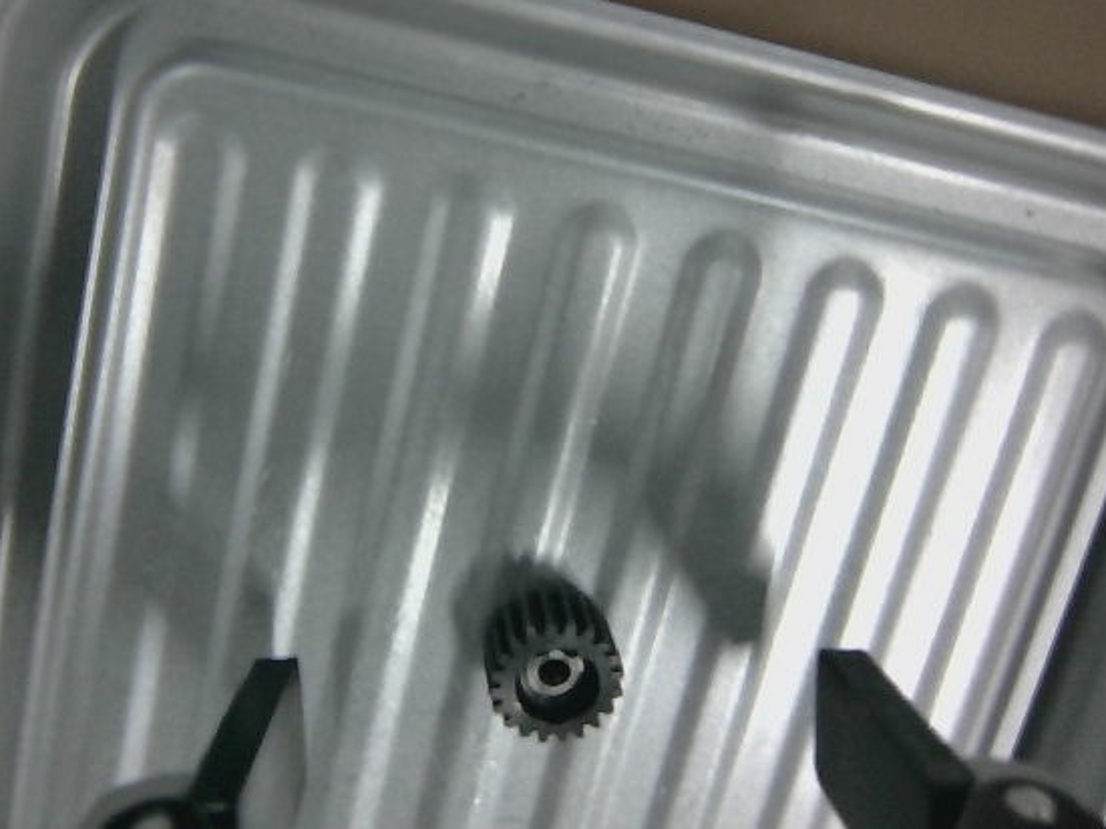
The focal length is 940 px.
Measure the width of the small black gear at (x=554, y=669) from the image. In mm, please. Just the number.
21
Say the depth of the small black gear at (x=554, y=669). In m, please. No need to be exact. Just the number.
0.15
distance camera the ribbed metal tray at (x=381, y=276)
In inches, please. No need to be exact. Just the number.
6
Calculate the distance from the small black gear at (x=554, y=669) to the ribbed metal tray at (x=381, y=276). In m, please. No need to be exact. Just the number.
0.07
